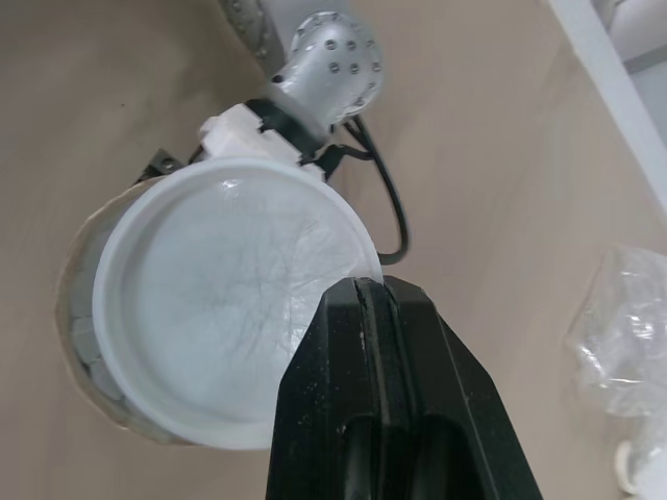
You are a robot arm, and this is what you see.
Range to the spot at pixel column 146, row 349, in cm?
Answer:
9.6 cm.
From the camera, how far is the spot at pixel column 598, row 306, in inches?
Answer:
18.9 in.
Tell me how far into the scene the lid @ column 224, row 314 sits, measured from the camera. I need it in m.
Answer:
0.105 m.
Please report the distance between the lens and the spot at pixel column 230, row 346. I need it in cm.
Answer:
10.4 cm.
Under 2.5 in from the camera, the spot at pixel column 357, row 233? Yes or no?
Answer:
No.
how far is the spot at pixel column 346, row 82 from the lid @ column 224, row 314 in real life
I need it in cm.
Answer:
15.7 cm.
